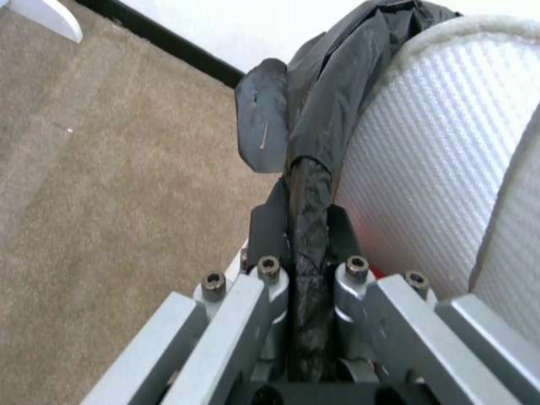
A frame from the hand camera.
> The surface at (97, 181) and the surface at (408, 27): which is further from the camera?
surface at (97, 181)
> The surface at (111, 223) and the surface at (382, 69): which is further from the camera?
surface at (111, 223)
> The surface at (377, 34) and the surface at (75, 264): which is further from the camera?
surface at (75, 264)
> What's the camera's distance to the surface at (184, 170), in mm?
638
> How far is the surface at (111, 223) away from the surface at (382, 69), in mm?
525
